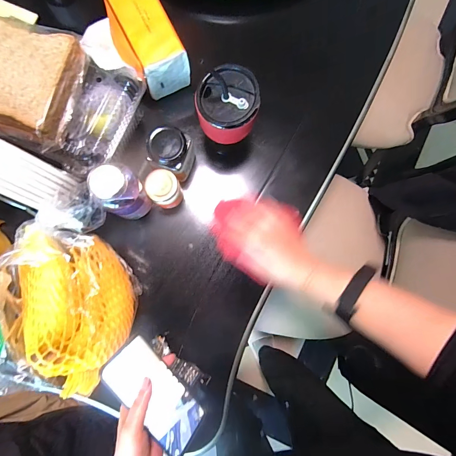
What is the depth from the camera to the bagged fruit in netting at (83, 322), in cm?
41.4
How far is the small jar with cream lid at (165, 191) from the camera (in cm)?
47.2
